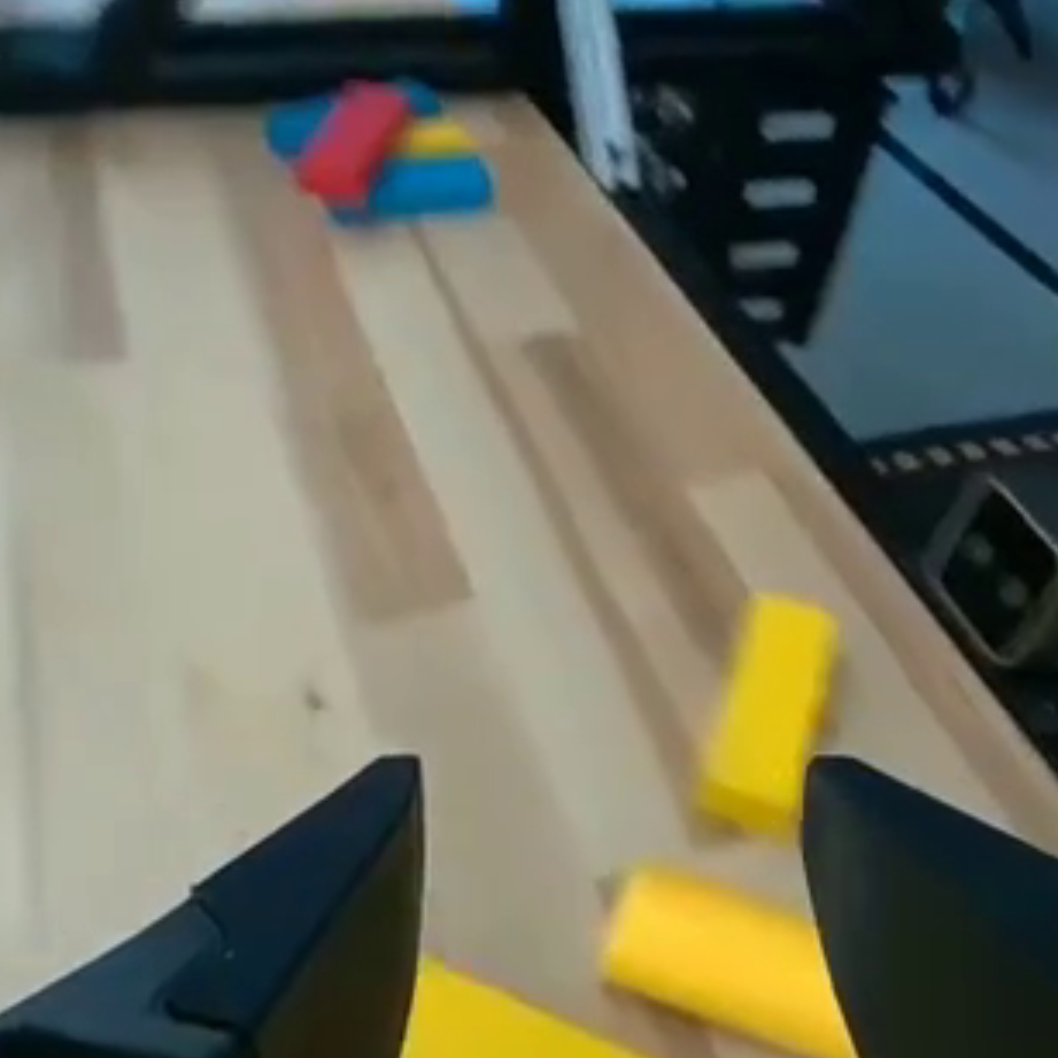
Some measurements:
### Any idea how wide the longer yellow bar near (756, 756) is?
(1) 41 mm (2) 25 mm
(2)

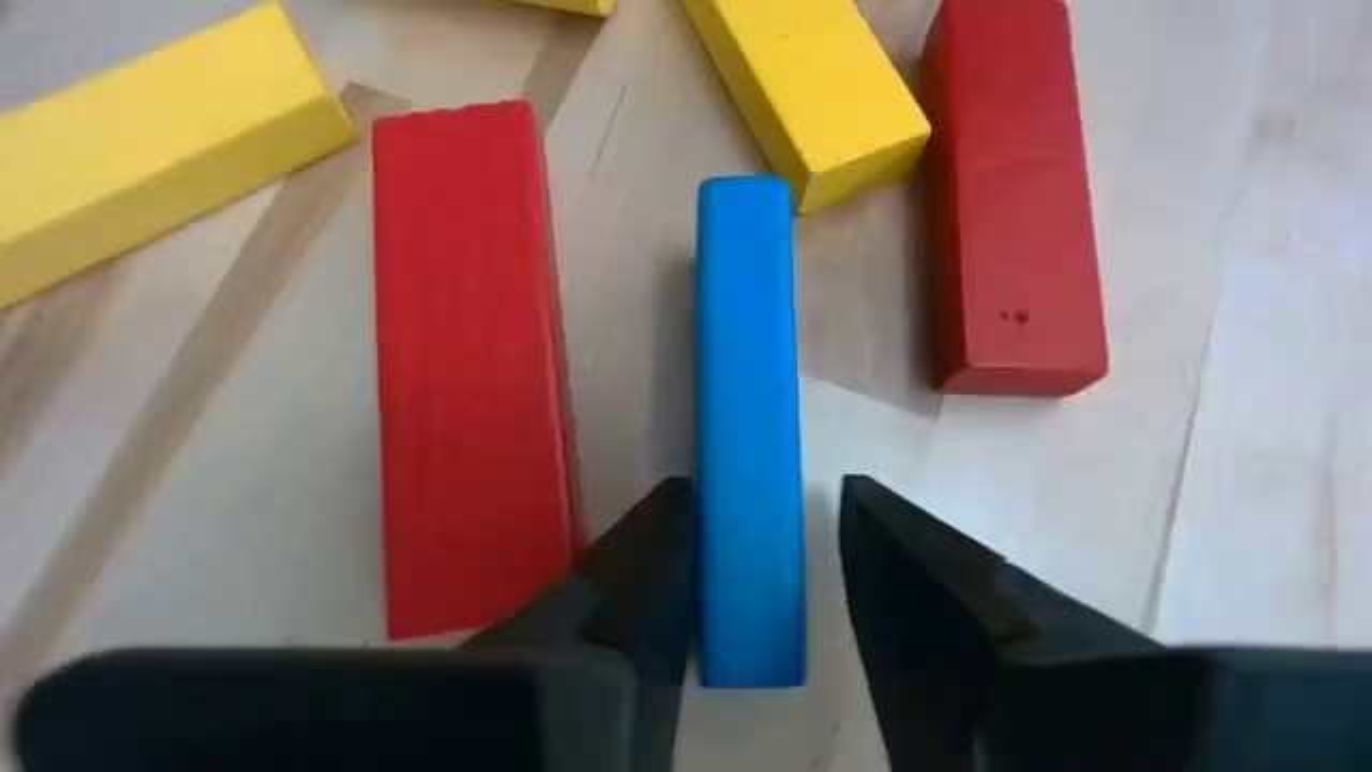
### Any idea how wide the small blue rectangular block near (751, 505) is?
14 mm

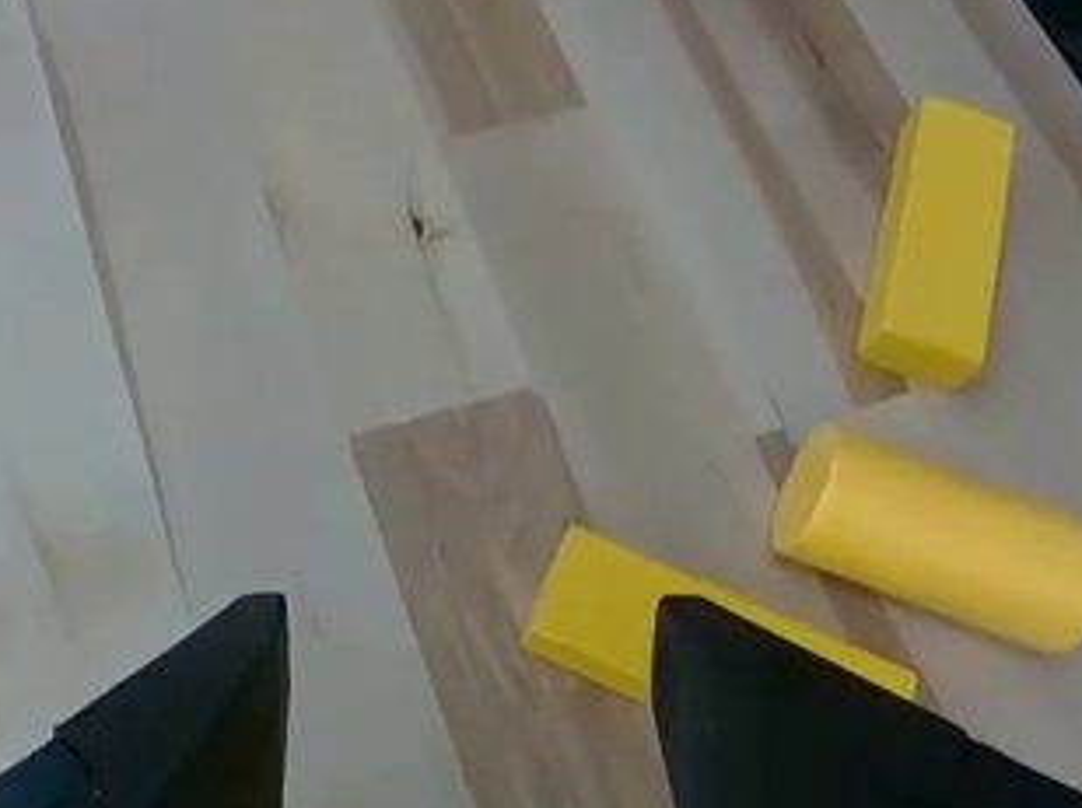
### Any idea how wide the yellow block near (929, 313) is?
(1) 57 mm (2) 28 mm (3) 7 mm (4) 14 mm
(2)

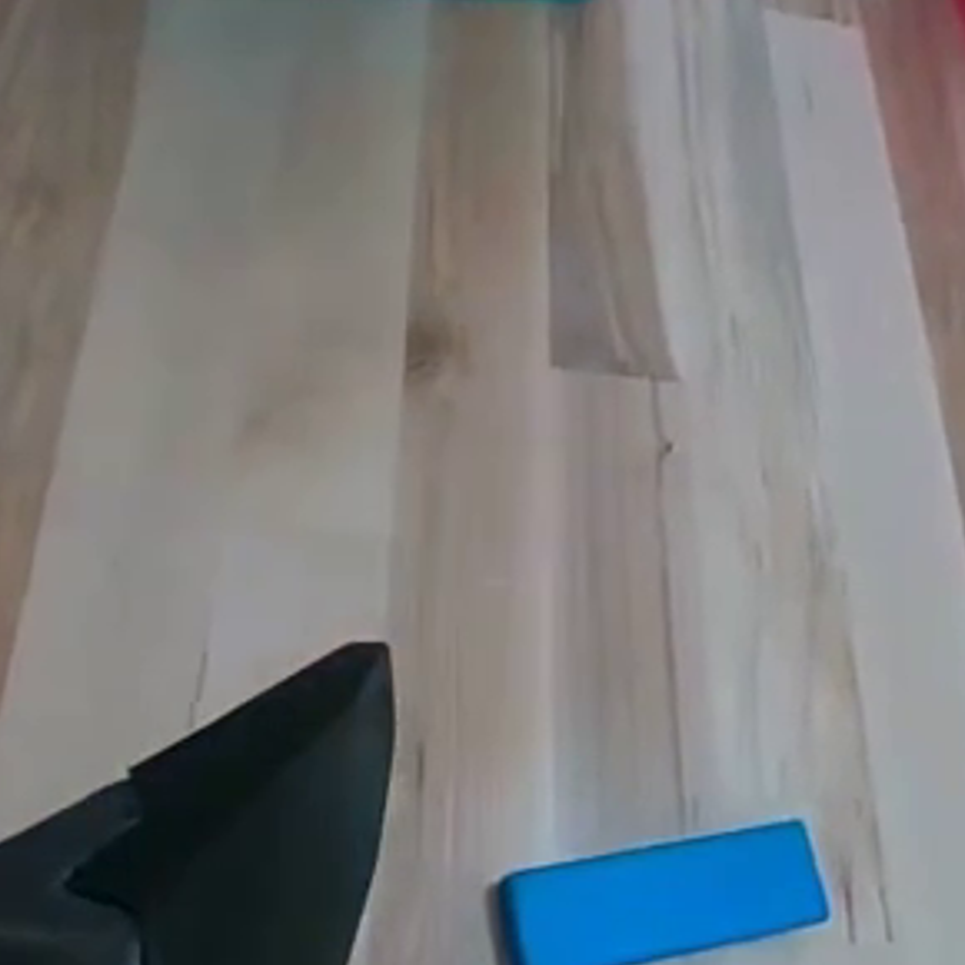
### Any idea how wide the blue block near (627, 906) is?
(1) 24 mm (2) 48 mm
(1)

